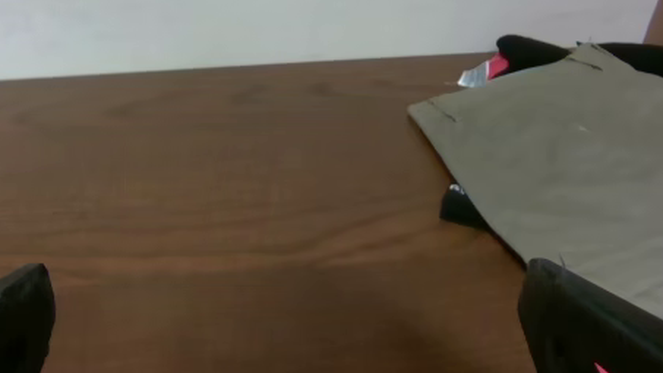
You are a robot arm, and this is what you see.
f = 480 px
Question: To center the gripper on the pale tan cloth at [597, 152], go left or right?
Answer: Right

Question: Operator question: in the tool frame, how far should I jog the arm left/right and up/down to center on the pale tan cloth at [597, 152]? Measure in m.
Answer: Right by 0.250 metres, down by 0.104 metres

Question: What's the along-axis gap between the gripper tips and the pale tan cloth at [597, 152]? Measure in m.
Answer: Approx. 0.264 metres

